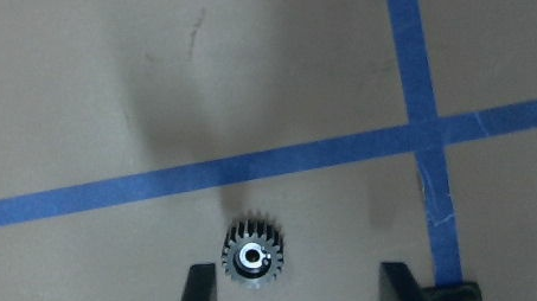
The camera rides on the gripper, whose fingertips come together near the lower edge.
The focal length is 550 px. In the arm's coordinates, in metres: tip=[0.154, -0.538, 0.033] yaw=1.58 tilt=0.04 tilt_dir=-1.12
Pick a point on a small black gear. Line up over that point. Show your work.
Small black gear: at (253, 249)
Going straight down, the gripper lands at: (293, 240)
Gap right in the image ≈ -0.014 m
Gap up in the image ≈ -0.001 m
Image right, in the arm's axes = (cos(yaw), sin(yaw)) = (cos(1.58), sin(1.58)) = (-0.009, 1.000)
Image up, in the arm's axes = (-sin(yaw), cos(yaw)) = (-1.000, -0.009)
Move = gap right × image right + gap up × image up = -0.014 × (-0.009, 1.000) + (-0.001) × (-1.000, -0.009) = (0.001, -0.014) m
Target = tip + move = (0.154, -0.538) + (0.001, -0.014) = (0.155, -0.552) m
Distance to move = √(0.001² + (-0.014)²) = 0.014 m
Lined up before the move (within 0.02 m)? 0.014 < 0.02, so yes
